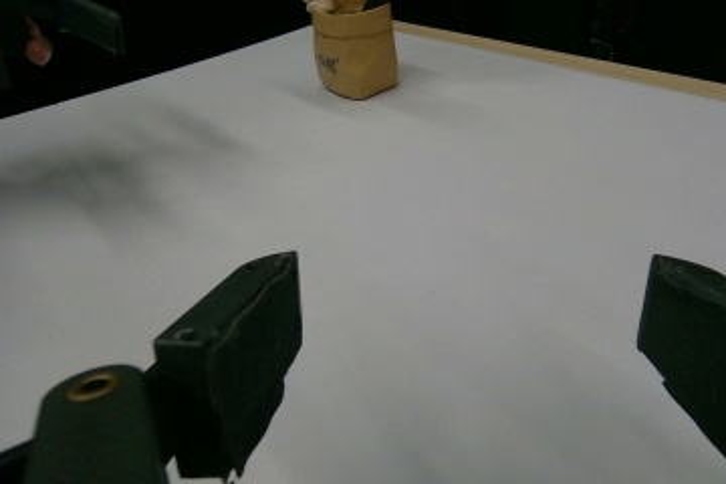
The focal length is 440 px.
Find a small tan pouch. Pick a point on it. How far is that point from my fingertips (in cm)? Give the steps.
Where the fingertips would meet: at (461, 267), depth ≈ 11.2 cm
Small tan pouch: at (353, 35), depth ≈ 38.5 cm
Forward = object depth - fingertip depth = 38.5 - 11.2 = 27.3 cm
Right of the fingertips ≈ -7.3 cm
Down from the fingertips ≈ -18.9 cm
Total distance = √(forward² + right² + down²) = √(27.3² + (-7.3)² + (-18.9)²) = 34.0 cm
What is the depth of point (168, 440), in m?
0.065
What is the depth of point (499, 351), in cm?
19.8
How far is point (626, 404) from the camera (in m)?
0.173
